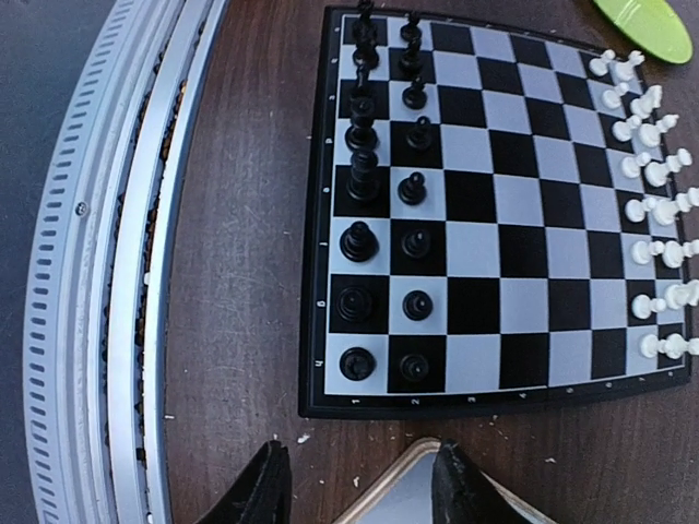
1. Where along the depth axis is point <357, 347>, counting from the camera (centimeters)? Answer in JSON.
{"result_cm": 18.8}
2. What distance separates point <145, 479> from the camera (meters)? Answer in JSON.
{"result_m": 0.189}
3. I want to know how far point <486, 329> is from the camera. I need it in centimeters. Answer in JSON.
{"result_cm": 19.3}
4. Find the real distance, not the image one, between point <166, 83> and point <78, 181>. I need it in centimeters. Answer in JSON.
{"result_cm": 10.1}
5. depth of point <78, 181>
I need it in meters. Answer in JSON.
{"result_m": 0.220}
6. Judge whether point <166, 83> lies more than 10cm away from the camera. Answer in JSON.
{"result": true}
